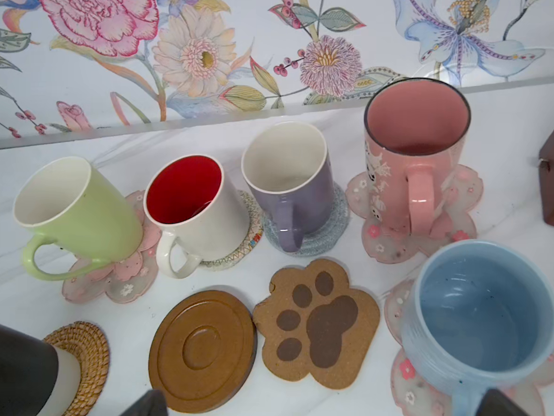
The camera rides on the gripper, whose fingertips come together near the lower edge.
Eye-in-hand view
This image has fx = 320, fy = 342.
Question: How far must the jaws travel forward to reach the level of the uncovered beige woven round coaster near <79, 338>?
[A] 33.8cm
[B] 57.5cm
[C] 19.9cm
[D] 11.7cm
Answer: [C]

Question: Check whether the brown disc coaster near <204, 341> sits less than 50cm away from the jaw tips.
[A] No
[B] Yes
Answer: [B]

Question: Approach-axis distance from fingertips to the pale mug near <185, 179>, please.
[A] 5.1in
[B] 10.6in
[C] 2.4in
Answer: [B]

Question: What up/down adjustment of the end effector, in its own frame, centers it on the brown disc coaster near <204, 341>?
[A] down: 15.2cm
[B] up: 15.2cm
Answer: [A]

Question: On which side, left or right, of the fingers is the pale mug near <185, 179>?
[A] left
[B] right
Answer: [A]

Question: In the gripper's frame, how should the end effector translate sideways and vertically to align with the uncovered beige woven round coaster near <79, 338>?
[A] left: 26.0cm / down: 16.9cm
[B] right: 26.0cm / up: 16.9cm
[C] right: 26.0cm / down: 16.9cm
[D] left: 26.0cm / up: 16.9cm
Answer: [A]

